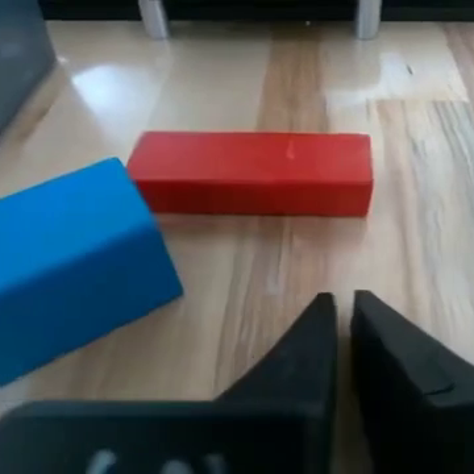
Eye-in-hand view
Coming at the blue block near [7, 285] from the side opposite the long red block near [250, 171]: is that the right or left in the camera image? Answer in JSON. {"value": "left"}
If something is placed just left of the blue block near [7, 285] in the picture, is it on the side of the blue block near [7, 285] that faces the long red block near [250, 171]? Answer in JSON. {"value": "no"}
